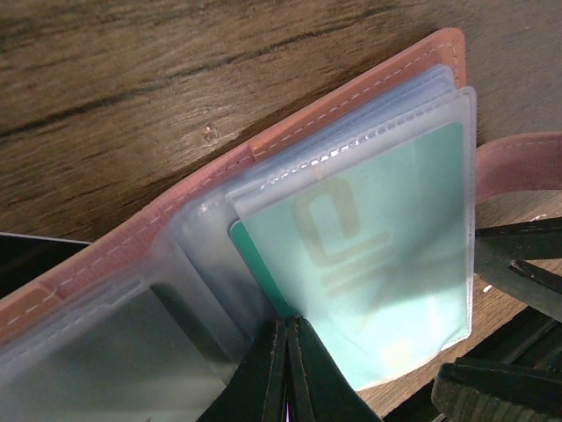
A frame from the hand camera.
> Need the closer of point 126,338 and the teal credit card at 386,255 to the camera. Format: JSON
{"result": "point 126,338"}
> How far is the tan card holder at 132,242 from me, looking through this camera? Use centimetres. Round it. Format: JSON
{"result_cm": 6}
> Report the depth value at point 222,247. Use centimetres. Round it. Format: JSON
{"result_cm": 7}
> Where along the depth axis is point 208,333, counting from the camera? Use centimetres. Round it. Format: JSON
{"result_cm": 7}
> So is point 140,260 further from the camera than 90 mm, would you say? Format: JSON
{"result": false}
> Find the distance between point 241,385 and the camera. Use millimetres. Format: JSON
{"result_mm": 59}
